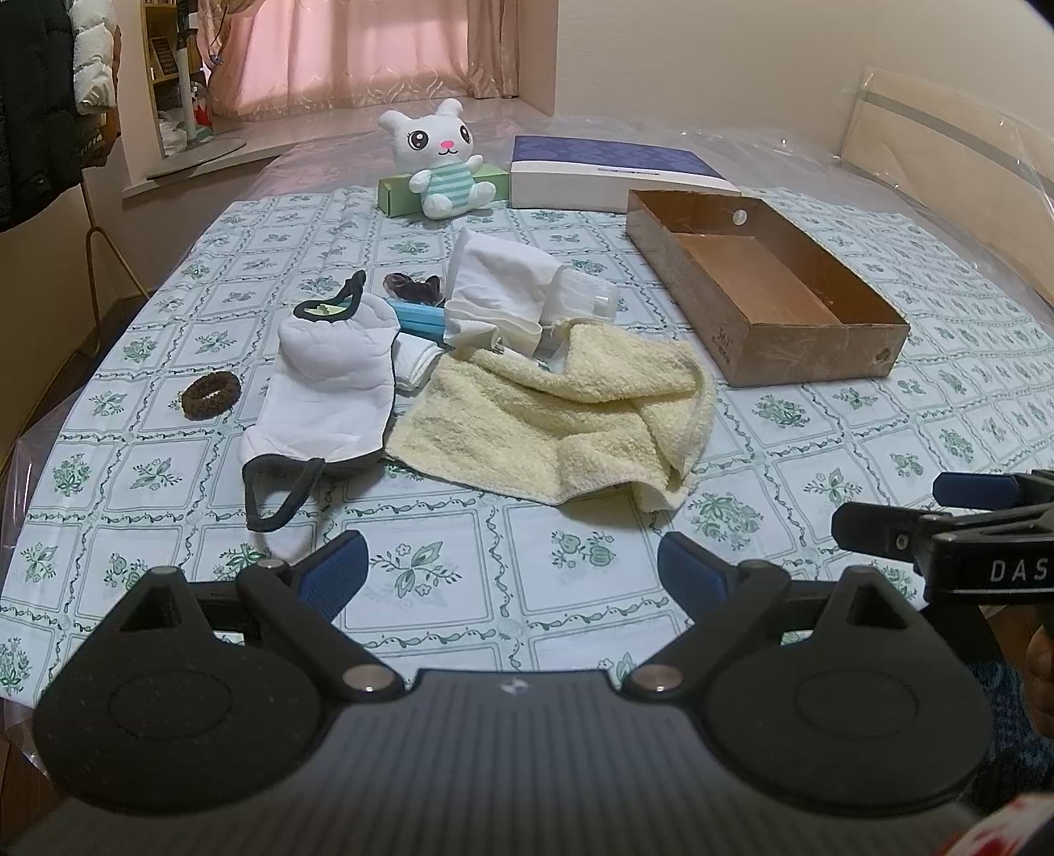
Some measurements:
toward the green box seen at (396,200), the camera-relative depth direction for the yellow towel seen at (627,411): farther
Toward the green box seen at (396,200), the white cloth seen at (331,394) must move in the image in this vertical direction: up.
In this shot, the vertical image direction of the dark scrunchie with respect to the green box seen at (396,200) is down.
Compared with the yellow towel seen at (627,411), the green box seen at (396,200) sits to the left in the photo.
